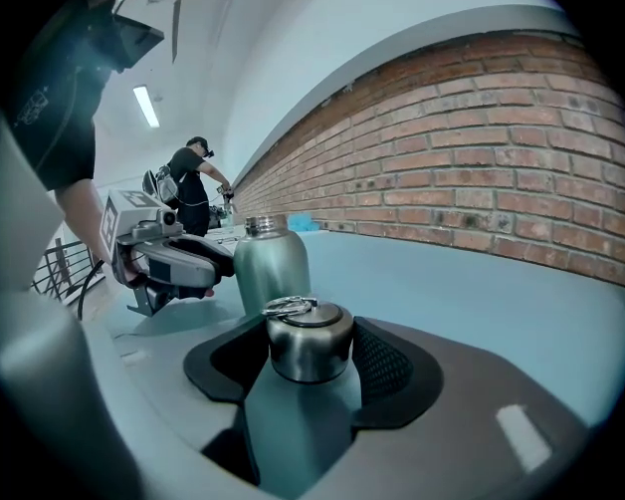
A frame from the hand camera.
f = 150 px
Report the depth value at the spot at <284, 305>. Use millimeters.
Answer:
84
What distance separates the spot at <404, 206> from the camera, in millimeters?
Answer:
436
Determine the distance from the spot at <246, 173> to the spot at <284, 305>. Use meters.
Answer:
2.077
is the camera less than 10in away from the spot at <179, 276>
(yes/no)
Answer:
Yes.
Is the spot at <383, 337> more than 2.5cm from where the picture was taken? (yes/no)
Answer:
Yes.
